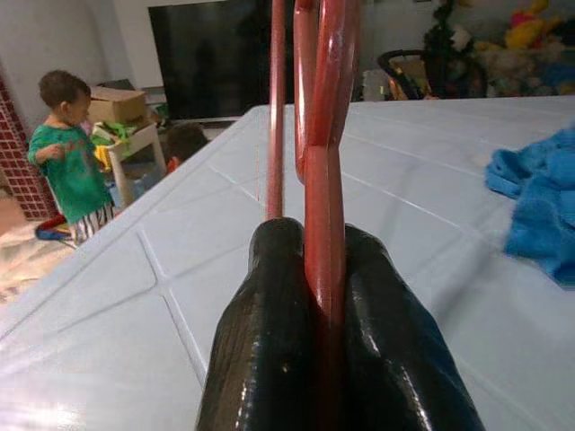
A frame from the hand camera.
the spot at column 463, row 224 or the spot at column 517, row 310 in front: spot at column 517, row 310
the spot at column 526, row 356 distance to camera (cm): 18.6
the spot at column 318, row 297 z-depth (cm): 6.6
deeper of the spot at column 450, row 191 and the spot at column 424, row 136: spot at column 424, row 136
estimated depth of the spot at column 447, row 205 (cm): 34.1
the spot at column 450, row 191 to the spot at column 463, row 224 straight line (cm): 6.9
